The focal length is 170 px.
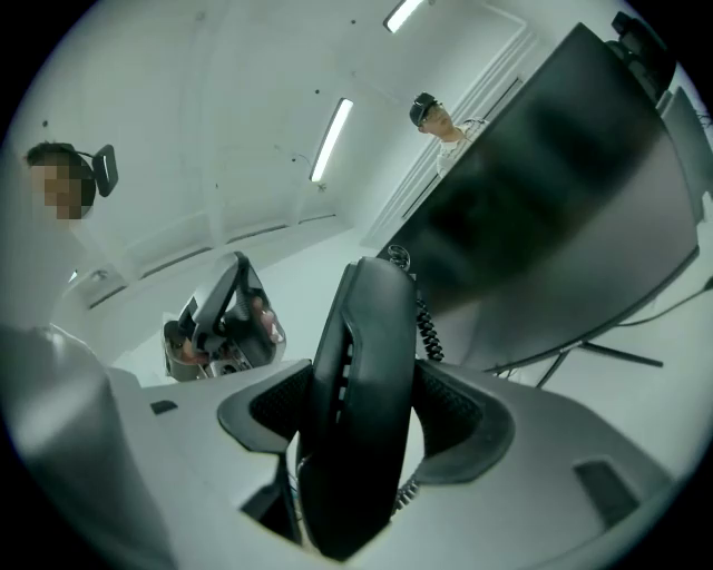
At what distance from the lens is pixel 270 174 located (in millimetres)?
2176

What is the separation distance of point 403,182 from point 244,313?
3.17 m

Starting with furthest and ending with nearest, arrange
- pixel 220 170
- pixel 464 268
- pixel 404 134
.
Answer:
pixel 404 134
pixel 220 170
pixel 464 268

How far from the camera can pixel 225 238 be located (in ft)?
7.76

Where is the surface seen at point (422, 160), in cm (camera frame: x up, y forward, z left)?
(197.7, 233.4, -103.3)

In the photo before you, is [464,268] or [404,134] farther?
[404,134]

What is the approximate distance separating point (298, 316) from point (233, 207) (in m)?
1.98

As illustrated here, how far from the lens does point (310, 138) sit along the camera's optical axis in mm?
2104

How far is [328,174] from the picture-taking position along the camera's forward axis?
306.9 cm

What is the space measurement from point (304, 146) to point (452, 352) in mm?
3114

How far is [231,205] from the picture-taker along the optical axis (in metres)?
2.09

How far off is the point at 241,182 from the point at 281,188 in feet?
2.45

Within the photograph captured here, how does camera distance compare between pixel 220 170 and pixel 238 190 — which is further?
pixel 238 190

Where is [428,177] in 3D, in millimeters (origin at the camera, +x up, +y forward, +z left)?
(1942, 2747, -1282)

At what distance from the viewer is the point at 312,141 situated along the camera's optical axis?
7.157 feet

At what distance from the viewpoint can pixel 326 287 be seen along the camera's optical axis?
2685 mm

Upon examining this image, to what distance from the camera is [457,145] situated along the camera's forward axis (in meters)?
0.71
